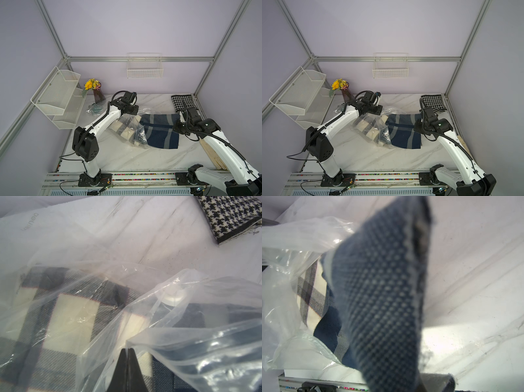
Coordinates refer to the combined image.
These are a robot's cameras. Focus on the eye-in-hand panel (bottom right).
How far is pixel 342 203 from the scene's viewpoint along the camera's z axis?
38.0cm

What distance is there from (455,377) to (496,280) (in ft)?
0.76

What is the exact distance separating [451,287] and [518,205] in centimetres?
19.4

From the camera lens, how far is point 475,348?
0.24m

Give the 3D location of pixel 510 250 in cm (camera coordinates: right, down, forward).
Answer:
(24.1, -8.3, 20.9)

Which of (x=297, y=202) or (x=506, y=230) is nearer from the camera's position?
(x=506, y=230)

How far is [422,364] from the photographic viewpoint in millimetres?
297

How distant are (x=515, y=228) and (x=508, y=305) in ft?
0.48

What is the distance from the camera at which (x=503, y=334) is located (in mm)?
221

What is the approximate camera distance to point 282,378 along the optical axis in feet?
1.91

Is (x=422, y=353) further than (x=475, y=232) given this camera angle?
Yes

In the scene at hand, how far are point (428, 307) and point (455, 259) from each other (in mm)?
128

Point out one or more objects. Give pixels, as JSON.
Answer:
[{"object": "scarf", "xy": [385, 297]}]

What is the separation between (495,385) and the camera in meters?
0.23

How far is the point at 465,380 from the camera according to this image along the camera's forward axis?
0.26m

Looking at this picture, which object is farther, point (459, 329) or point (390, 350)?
point (459, 329)

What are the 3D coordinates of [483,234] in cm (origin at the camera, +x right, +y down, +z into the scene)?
(19.8, -12.2, 22.7)

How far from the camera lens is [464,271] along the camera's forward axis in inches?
9.65
